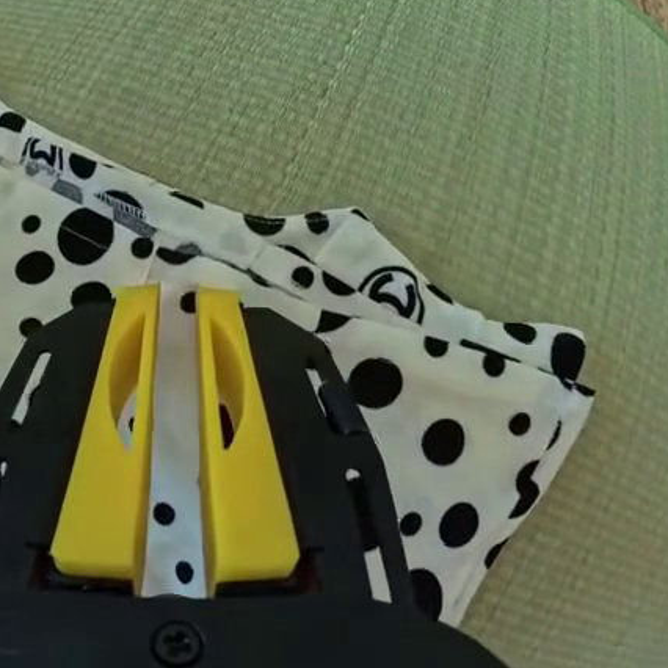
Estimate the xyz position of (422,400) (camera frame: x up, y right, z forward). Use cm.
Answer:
(-3.2, 4.4, 21.6)

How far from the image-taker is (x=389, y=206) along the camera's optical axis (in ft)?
0.81

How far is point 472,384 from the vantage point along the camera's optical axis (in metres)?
0.22

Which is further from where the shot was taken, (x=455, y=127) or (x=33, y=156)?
(x=455, y=127)

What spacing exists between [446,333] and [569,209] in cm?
13.4

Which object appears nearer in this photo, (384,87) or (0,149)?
(0,149)

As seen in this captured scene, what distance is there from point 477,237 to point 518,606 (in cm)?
21.5

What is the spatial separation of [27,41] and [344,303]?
0.935ft

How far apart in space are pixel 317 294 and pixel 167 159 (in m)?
0.12

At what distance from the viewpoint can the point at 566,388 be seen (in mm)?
222

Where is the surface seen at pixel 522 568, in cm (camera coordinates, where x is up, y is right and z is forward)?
(-13.4, 12.0, 23.8)

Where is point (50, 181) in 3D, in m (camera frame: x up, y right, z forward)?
(0.085, -0.150, 0.195)

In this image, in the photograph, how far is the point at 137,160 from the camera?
0.725 feet

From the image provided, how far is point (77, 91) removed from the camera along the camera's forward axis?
0.715 ft

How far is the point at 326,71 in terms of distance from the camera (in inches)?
9.83

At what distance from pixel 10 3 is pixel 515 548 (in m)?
0.51

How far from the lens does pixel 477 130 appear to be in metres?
0.26

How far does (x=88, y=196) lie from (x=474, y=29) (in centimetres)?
29.3

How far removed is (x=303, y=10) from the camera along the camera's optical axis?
0.25 meters

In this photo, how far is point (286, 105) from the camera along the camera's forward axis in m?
0.24
